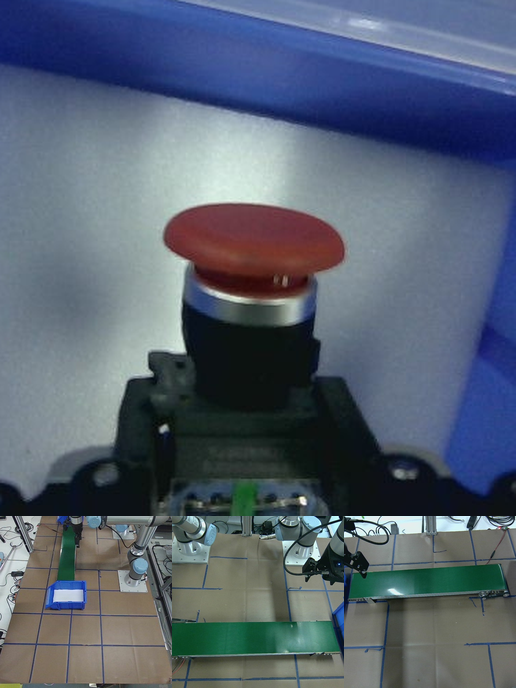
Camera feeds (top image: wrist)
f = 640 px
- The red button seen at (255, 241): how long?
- 1.5 inches
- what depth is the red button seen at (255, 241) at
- 5.2 inches
